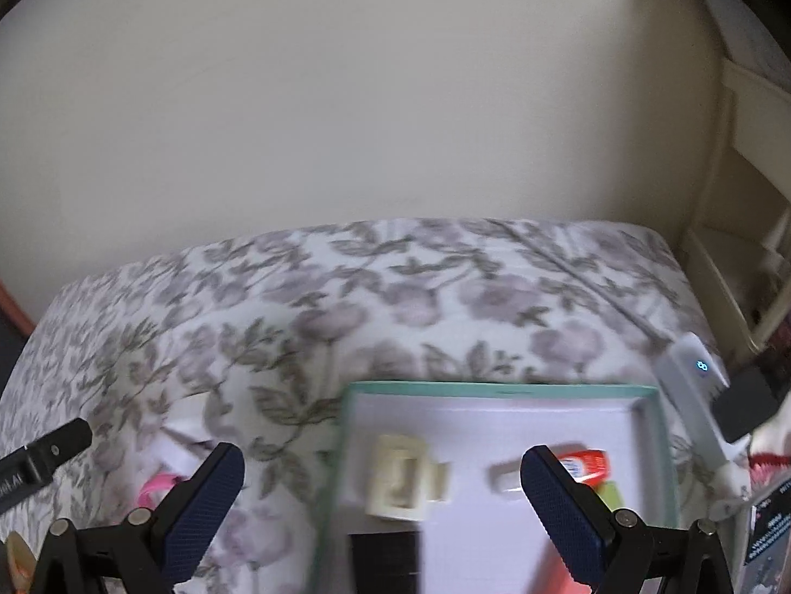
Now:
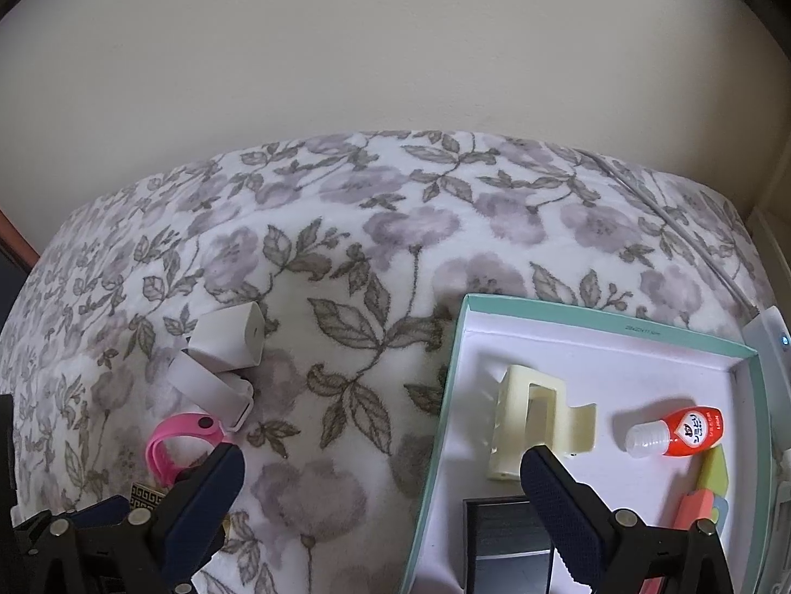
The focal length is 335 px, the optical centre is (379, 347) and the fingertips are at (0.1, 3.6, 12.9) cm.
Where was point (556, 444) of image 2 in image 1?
[420, 492]
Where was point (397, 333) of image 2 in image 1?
[314, 412]
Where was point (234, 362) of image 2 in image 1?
[198, 437]
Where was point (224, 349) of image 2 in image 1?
[191, 427]
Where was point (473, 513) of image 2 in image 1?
[357, 544]
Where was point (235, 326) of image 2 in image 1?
[198, 411]
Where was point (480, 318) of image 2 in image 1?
[369, 398]
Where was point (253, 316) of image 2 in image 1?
[211, 402]
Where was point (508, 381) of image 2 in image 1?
[374, 448]
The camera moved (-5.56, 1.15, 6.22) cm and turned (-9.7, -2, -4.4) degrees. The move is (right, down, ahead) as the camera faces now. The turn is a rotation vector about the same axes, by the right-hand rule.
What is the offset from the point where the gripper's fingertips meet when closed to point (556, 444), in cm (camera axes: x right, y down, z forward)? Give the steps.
Same point in image 1: (420, 492)
Lens distortion: too large to triangulate
Depth ≈ 13.1 cm
Right of the camera ≈ 7.9 cm
Down from the camera ≈ 4.3 cm
From the fingertips = (right, down, depth) - fingertips = (7.9, 4.3, 13.1) - (0.1, 3.6, 12.9) = (7.8, 0.7, 0.2) cm
Would the fingertips close on that exact spot? no
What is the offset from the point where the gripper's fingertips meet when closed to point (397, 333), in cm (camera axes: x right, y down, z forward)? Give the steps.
Same point in image 1: (314, 412)
Lens distortion: small
Corrected for the turn = (314, 412) rotated by (9.7, 2, 4.4) degrees = (325, 350)
Parallax in x = 325 - 397 = -72 px
Pixels from centre = 325 - 379 = -54 px
Depth = (focal length * move right - pixels from centre * move ahead) / parallax = (335 * (-5.56) - (-54) * 6.22) / (-72) = (-1862.6 - (-335.88)) / (-72) = -1526.72 / (-72) = 21.2 cm
Right of the camera = (x - centre x) * depth / focal length = (397 - 379) * 21.2 / 335 = 1.1 cm
Down from the camera = (y - centre y) * depth / focal length = (333 - 347) * 21.2 / 335 = -0.9 cm
From the fingertips = (right, down, depth) - fingertips = (1.1, -0.9, 21.2) - (0.1, 3.6, 12.9) = (1.0, -4.5, 8.3) cm
Would the fingertips close on that exact spot? no
